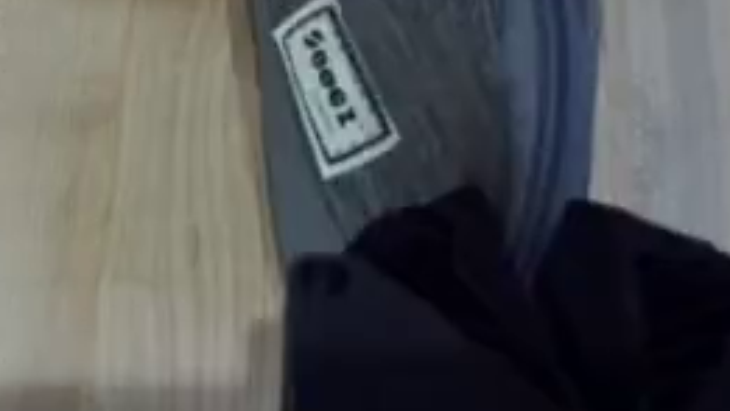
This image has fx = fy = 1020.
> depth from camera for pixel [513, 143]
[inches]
7.7in.
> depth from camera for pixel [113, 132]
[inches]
10.2in.
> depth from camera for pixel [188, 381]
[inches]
9.7in.
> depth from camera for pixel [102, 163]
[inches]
10.1in.
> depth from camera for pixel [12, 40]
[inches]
10.3in.
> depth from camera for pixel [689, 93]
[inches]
11.1in.
